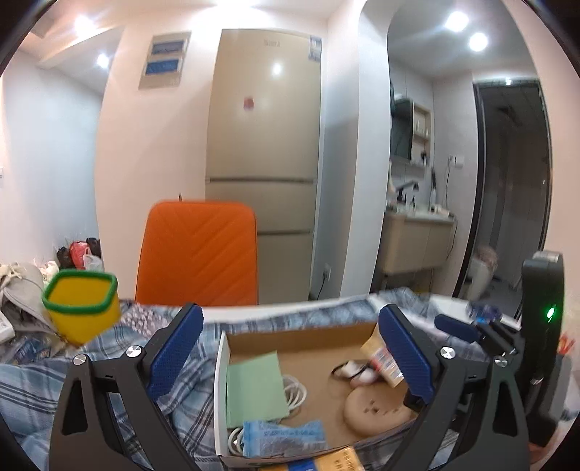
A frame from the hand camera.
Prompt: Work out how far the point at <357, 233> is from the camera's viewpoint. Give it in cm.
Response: It's about 126.8 cm away.

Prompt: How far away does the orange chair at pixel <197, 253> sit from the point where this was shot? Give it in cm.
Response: Roughly 56.6 cm.

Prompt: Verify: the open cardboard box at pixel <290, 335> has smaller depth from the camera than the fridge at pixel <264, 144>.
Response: yes

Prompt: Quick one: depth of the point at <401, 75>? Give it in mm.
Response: It's 1469 mm away.

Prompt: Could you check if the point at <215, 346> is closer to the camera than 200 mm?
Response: no

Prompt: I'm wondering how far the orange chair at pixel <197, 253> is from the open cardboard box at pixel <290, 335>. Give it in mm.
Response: 377 mm or so.

